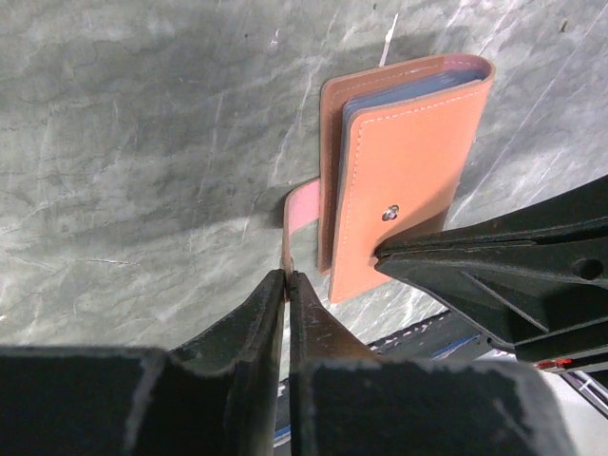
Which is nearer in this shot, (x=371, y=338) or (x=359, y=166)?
(x=359, y=166)

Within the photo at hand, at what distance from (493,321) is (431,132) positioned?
0.102 meters

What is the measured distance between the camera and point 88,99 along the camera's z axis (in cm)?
11.2

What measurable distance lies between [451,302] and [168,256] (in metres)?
0.131

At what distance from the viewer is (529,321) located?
0.594ft

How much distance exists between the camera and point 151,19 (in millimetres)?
109

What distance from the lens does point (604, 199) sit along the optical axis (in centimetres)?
15.6

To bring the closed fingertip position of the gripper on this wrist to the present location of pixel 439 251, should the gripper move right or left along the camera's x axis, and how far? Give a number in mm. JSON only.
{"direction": "right", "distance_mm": 65}

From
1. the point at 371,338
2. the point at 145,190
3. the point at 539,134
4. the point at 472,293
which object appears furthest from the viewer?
the point at 371,338

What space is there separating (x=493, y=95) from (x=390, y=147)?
0.100 m

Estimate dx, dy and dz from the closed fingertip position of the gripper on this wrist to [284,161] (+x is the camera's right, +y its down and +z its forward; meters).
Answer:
(-0.002, -0.045, 0.013)

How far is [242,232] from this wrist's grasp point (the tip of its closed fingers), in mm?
35

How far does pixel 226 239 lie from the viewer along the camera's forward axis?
0.170 meters

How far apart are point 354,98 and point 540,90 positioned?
144mm

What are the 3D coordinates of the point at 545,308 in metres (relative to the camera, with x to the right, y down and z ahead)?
(0.108, 0.036, 0.182)

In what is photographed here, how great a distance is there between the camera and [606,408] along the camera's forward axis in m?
0.687

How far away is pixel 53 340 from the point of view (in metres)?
0.152

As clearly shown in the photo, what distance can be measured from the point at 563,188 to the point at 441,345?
0.179 meters

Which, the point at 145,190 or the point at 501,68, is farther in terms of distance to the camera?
the point at 501,68

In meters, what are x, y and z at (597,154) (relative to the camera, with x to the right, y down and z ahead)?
(0.242, -0.061, 0.335)

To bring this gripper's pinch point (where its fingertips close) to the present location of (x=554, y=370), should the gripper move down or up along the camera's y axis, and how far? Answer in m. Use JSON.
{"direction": "down", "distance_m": 0.048}

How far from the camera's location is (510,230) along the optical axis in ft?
0.555

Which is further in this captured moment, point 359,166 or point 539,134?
point 539,134

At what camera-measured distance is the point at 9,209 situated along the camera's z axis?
0.118m

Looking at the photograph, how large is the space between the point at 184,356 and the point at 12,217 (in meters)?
0.083

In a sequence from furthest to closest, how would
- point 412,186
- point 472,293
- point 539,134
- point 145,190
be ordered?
point 539,134 → point 472,293 → point 412,186 → point 145,190

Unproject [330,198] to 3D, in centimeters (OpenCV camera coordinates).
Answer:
(1.2, -1.3, 18.3)
